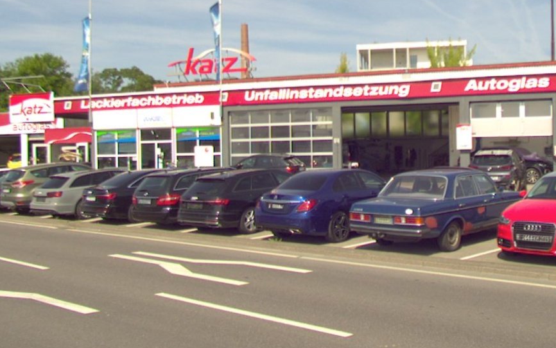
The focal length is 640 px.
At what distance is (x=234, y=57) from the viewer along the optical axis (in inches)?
1461

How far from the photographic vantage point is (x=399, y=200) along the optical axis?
37.0 feet

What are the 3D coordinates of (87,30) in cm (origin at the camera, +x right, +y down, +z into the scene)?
(-1004, -739, 3434)

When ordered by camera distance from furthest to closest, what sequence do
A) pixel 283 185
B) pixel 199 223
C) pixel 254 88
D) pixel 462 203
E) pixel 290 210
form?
1. pixel 254 88
2. pixel 199 223
3. pixel 283 185
4. pixel 290 210
5. pixel 462 203

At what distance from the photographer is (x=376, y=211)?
11.4 meters

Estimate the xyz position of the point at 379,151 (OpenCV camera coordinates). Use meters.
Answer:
(7.42, -1.56, 46.03)

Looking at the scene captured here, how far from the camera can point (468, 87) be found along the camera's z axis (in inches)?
1031

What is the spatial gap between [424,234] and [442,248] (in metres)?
0.94

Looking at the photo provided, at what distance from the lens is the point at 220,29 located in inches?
1210

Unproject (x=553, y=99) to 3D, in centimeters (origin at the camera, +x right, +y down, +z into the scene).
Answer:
(1109, -290, 2505)

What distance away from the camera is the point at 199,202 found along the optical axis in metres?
14.8

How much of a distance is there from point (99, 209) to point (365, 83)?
1413cm

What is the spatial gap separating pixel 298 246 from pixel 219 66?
20.1 metres

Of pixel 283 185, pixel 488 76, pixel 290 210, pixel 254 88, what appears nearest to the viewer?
pixel 290 210

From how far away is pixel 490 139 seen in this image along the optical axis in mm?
31690

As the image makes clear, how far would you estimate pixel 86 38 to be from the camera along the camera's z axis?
3395cm

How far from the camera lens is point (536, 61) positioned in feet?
100

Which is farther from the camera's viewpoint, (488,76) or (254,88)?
(254,88)

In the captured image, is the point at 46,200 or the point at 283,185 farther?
the point at 46,200

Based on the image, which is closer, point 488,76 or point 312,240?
point 312,240

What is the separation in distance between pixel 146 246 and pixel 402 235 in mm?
4969

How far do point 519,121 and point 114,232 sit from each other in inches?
687

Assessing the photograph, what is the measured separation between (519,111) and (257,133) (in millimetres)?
14055
